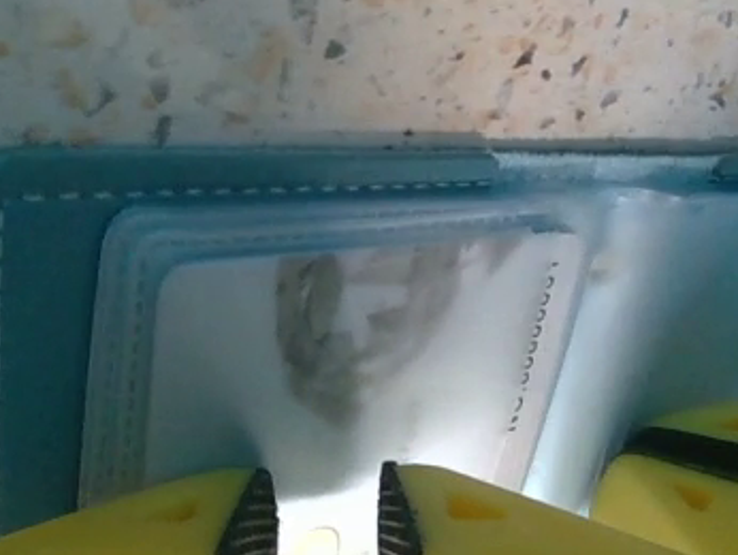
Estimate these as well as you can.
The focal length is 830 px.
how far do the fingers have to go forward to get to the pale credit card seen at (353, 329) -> 0.7 cm.
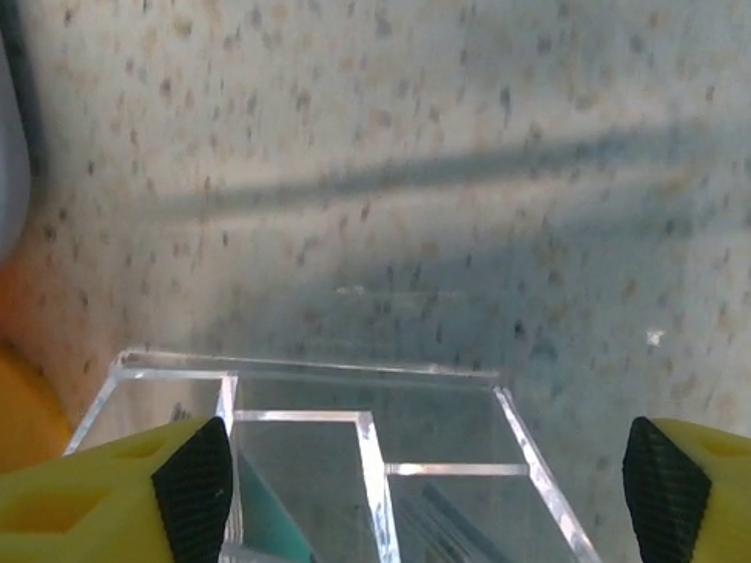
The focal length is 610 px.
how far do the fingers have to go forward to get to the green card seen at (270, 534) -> 2.8 cm.
